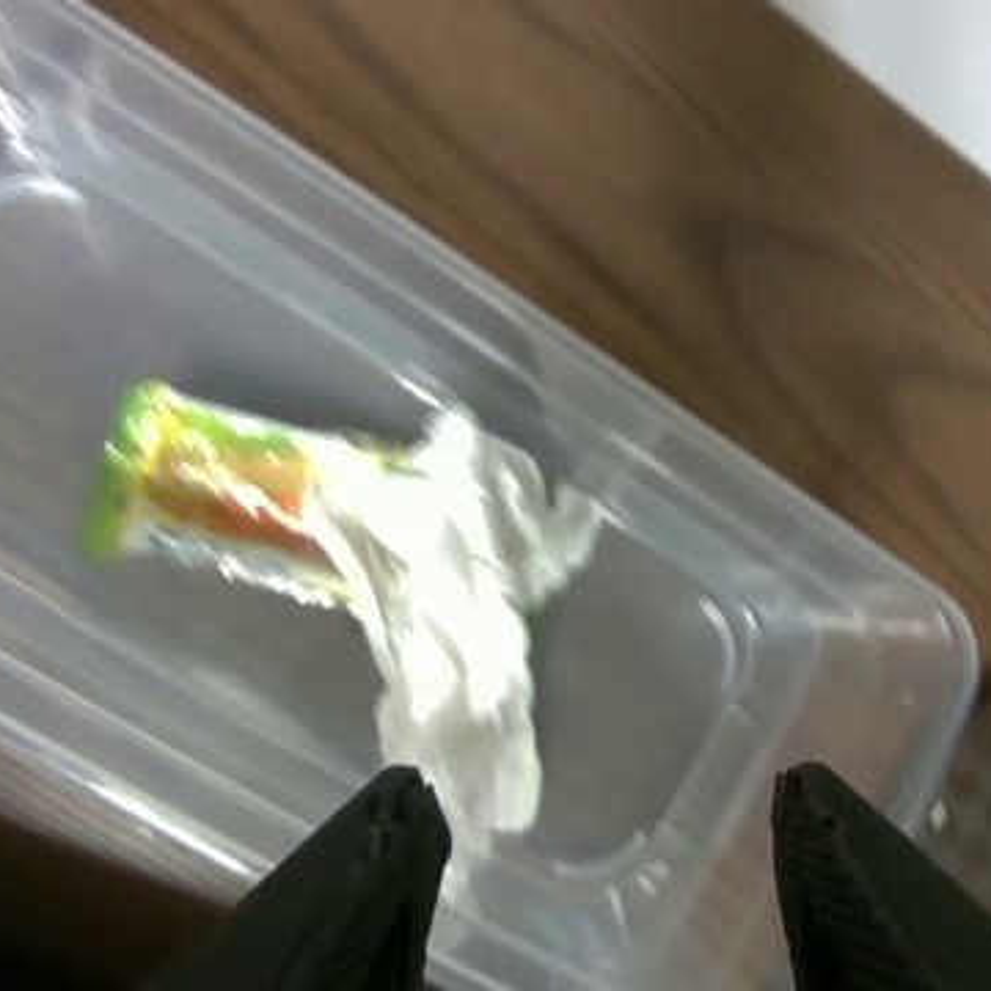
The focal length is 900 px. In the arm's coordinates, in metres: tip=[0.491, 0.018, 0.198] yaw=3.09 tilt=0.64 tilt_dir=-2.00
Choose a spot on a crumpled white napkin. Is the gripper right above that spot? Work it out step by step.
Crumpled white napkin: at (452, 620)
Going straight down, the gripper lands at: (439, 693)
Error right in the picture ≈ 0.003 m
Error up in the picture ≈ 0.019 m
Picture right, in the arm's axes = (cos(yaw), sin(yaw)) = (cos(3.09), sin(3.09)) = (-0.999, 0.052)
Picture up, in the arm's axes = (-sin(yaw), cos(yaw)) = (-0.052, -0.999)
Move = error right * picture right + error up * picture up = 0.003 * (-0.999, 0.052) + 0.019 * (-0.052, -0.999) = (-0.004, -0.019) m
New position = tip + move = (0.491, 0.018) + (-0.004, -0.019) = (0.487, -0.001) m
Distance to move = sqrt((-0.004)^2 + (-0.019)^2) = 0.019 m
Lined up (within 0.02 m)? 0.019 < 0.02, so yes
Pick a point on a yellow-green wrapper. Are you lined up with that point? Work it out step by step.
Yellow-green wrapper: at (205, 496)
Going straight down, the gripper lands at: (439, 693)
Error right in the picture ≈ -0.066 m
Error up in the picture ≈ 0.054 m
Picture right, in the arm's axes = (cos(yaw), sin(yaw)) = (cos(3.09), sin(3.09)) = (-0.999, 0.052)
Picture up, in the arm's axes = (-sin(yaw), cos(yaw)) = (-0.052, -0.999)
Move = error right * picture right + error up * picture up = -0.066 * (-0.999, 0.052) + 0.054 * (-0.052, -0.999) = (0.063, -0.057) m
New position = tip + move = (0.491, 0.018) + (0.063, -0.057) = (0.554, -0.039) m
Distance to move = sqrt(0.063^2 + (-0.057)^2) = 0.085 m
Lined up (within 0.02 m)? 0.085 >= 0.02, so no
